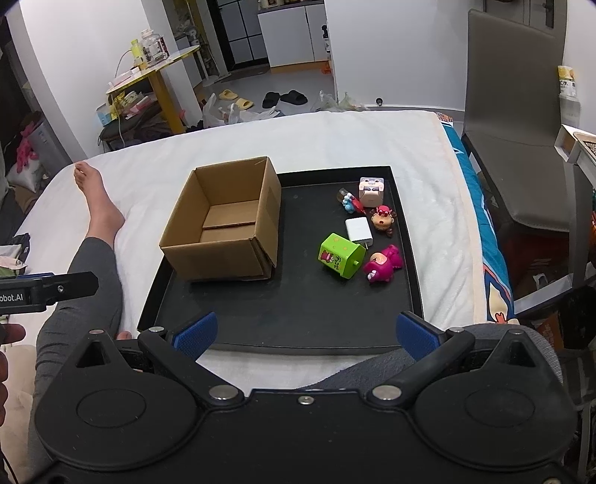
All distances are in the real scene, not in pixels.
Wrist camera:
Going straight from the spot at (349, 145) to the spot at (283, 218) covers 0.9 feet.
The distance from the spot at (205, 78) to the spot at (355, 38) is 7.7 feet.
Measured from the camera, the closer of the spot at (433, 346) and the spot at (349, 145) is the spot at (433, 346).
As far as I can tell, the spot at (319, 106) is 5.1 feet from the camera.
